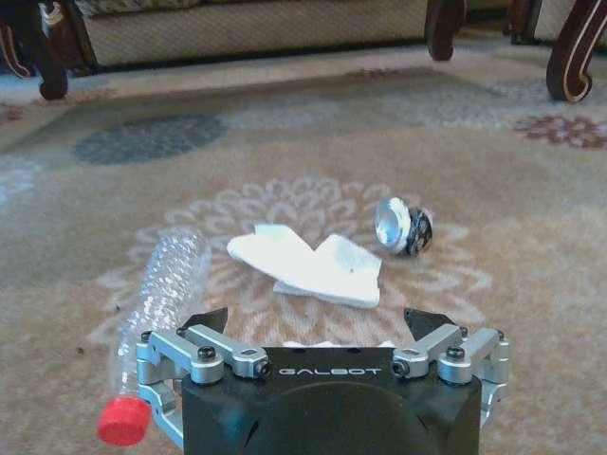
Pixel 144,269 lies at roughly 46 cm from the camera.
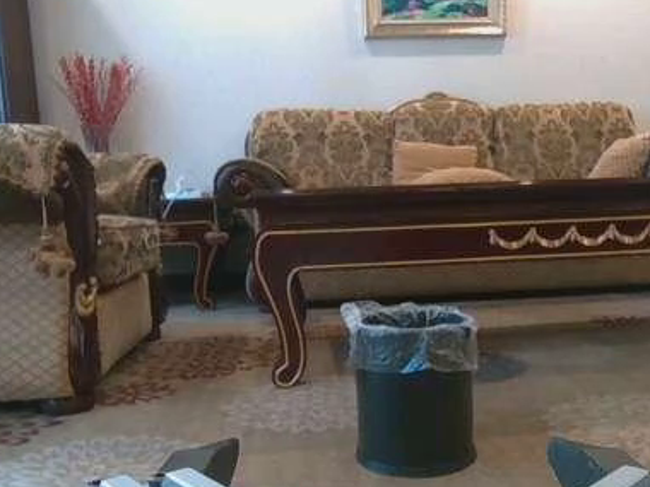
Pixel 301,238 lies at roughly 175 cm from the camera.
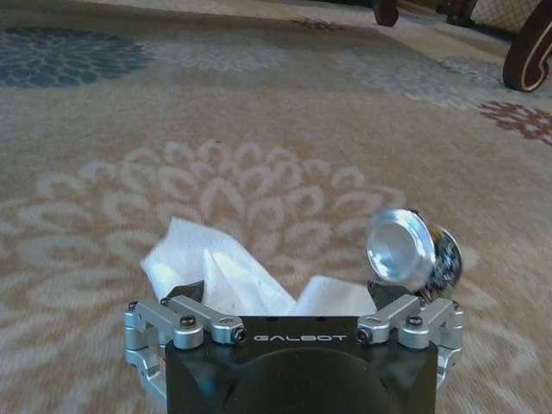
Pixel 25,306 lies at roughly 23 cm from the camera.
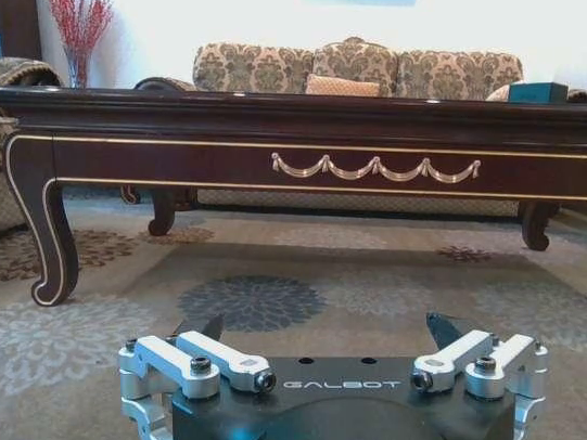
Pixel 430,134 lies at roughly 91 cm from the camera.
